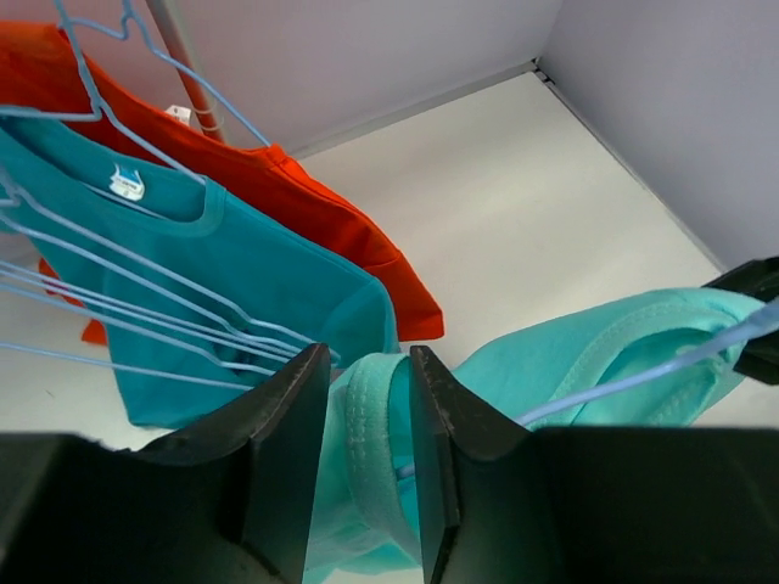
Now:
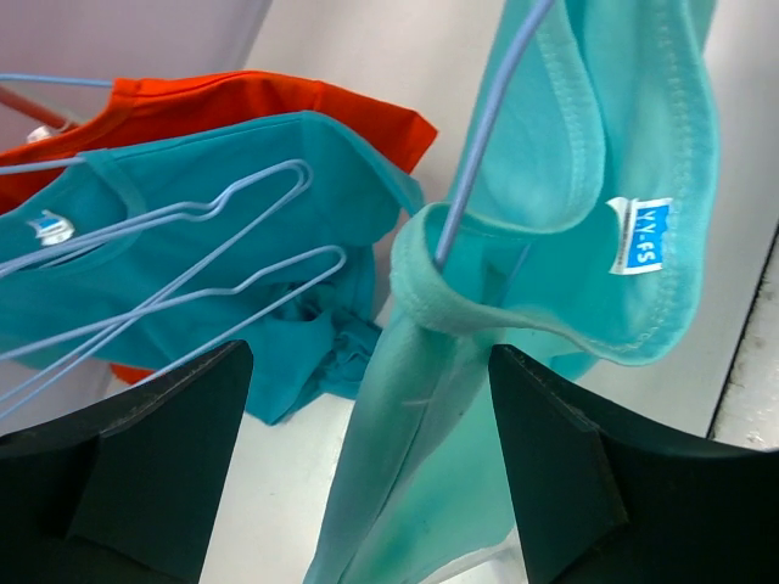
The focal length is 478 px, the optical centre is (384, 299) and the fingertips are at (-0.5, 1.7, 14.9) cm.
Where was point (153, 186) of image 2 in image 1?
[231, 232]
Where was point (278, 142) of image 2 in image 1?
[339, 279]
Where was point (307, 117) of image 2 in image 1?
[374, 283]
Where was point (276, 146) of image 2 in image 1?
[336, 280]
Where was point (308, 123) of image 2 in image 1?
[371, 287]
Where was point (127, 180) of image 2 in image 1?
[218, 217]
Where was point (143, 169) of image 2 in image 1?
[236, 221]
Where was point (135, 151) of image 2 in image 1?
[244, 209]
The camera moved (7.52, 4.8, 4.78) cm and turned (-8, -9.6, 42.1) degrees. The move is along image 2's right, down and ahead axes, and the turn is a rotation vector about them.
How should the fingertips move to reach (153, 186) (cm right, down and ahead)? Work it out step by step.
Same point in image 1: (231, 232)
Lens distortion: small
With the camera's turn undone = (231, 232) rotated by (8, 9.6, -42.1) degrees = (280, 263)
Shift in x = 280 - 153 = 127 px
Pixels from centre = 280 - 384 = -104 px
Depth = (focal length * move right - pixels from centre * move ahead) / shift = (478 * 7.52 - (-104) * 4.78) / 127 = (3594.56 - (-497.12)) / 127 = 4091.68 / 127 = 32.2 cm
Right of the camera: about -15.7 cm
Down from the camera: about -7.7 cm
From the fingertips = (right, down, depth) - fingertips = (-15.7, -7.7, 32.2) - (-0.5, 1.7, 14.9) = (-15.2, -9.4, 17.3) cm
If I closed now, would that point be between the fingertips? no
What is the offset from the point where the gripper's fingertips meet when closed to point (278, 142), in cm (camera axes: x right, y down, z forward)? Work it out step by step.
Same point in image 1: (339, 279)
Lens distortion: small
With the camera's turn undone = (339, 279) rotated by (8, 9.6, -42.1) degrees = (387, 225)
Shift in x = 387 - 278 = 109 px
Pixels from centre = 387 - 384 = 3 px
Depth = (focal length * move right - pixels from centre * move ahead) / shift = (478 * 7.52 - 3 * 4.78) / 109 = (3594.56 - 14.34) / 109 = 3580.22 / 109 = 32.8 cm
Right of the camera = (x - centre x) * depth / focal length = (278 - 384) * 32.8 / 478 = -7.3 cm
Down from the camera = (y - centre y) * depth / focal length = (142 - 299) * 32.8 / 478 = -10.8 cm
From the fingertips = (right, down, depth) - fingertips = (-7.3, -10.8, 32.8) - (-0.5, 1.7, 14.9) = (-6.8, -12.5, 17.9) cm
If I closed now, would that point be between the fingertips? no
